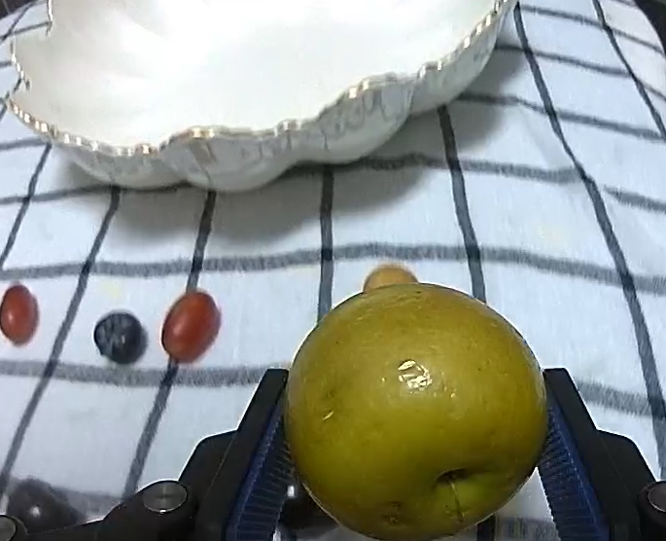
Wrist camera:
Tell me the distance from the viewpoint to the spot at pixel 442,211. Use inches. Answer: 9.8 in
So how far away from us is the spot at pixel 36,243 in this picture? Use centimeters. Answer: 28.7 cm
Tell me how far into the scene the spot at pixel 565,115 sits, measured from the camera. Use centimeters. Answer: 26.9 cm
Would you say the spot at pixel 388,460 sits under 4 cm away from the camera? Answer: no
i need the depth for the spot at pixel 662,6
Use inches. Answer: 18.1 in
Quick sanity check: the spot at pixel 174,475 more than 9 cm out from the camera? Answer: yes
